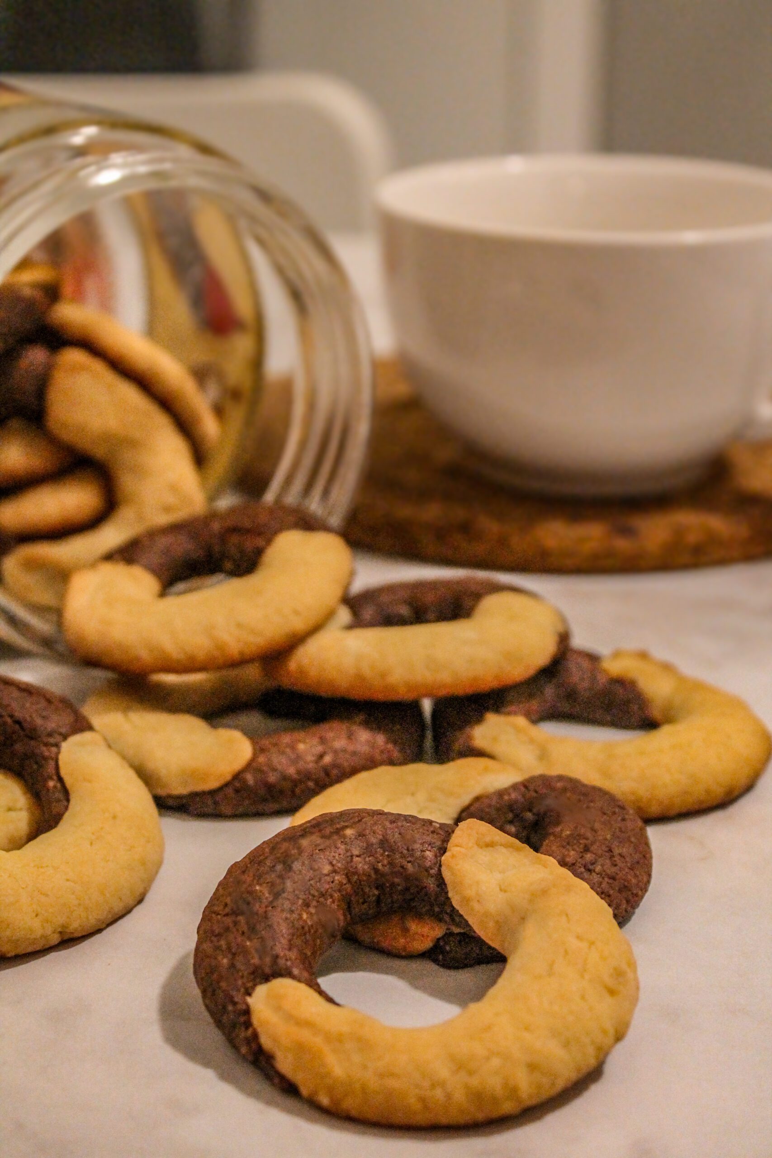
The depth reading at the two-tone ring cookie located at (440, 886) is 29.4 cm.
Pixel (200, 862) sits 32.5 cm from the camera.
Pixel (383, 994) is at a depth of 29.1 cm.
